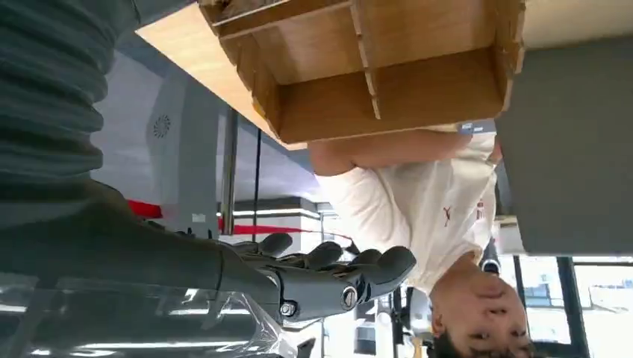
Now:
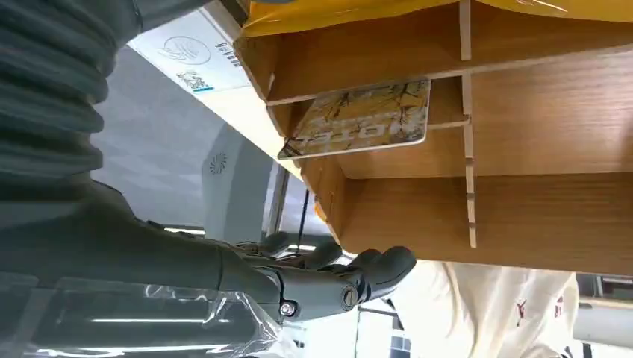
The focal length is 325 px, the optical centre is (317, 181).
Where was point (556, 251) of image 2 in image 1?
[433, 111]
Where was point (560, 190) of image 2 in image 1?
[435, 67]
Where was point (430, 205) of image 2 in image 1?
[345, 95]
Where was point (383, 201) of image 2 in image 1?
[309, 98]
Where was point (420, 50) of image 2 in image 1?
out of view
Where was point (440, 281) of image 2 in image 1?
[378, 193]
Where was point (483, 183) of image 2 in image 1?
[382, 71]
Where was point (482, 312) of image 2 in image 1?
[415, 218]
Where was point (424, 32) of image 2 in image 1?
out of view
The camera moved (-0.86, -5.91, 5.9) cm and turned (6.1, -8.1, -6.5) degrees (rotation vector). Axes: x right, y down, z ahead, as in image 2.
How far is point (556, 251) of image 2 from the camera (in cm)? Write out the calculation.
In image 1: (433, 111)
Lens distortion: small
Corrected for the turn = (433, 111) rotated by (-6.1, 8.1, 6.5) degrees = (491, 160)
Parallax in y = 160 − 251 = -91 px
Pixels from centre = 160 − 181 = -21 px
Depth = (focal length × move down − pixels from centre × move ahead) / parallax = (325 × (-5.91) − (-21) × 5.9) / (-91) = (-1920.75 − (-123.9)) / (-91) = -1796.85 / (-91) = 19.7 cm
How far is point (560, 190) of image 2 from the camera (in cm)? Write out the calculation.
In image 1: (435, 67)
Lens distortion: small
Corrected for the turn = (435, 67) rotated by (-6.1, 8.1, 6.5) degrees = (497, 115)
Parallax in y = 115 − 190 = -75 px
Pixels from centre = 115 − 181 = -66 px
Depth = (focal length × move down − pixels from centre × move ahead) / parallax = (325 × (-5.91) − (-66) × 5.9) / (-75) = (-1920.75 − (-389.4)) / (-75) = -1531.35 / (-75) = 20.4 cm
